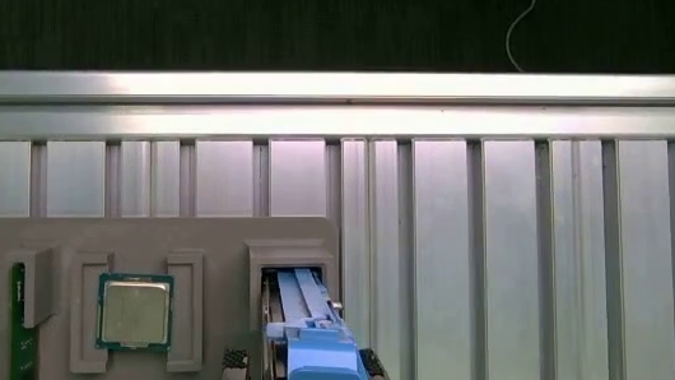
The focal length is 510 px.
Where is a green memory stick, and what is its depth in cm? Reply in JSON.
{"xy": [21, 375], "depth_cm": 24.0}
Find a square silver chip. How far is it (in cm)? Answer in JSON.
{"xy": [134, 309], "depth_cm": 24.8}
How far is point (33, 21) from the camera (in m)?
1.07
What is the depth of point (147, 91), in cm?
27.2
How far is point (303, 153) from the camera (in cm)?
27.5
